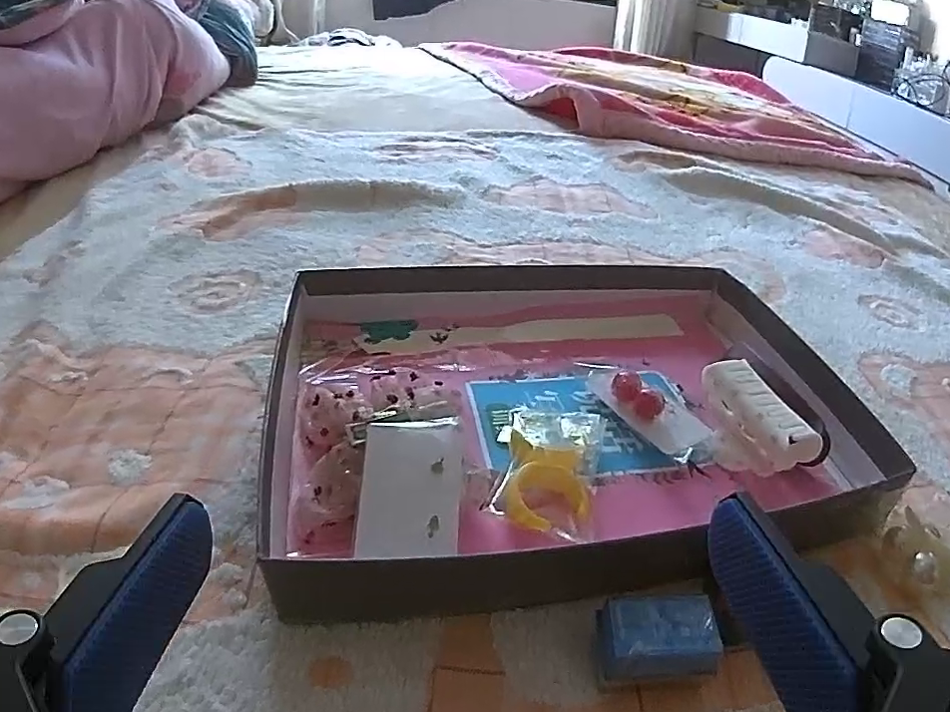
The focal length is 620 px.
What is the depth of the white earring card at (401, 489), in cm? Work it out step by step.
Real size: about 4.0 cm
Endpoints: (362, 489), (462, 489)
Size in pixels = 462 - 362 = 100 px
Distance from the camera = focal length * real size / size in pixels = 620 * 4.0 / 100 = 24.8 cm
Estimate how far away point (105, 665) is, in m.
0.065
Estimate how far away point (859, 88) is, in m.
1.699
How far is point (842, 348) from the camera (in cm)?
40.9
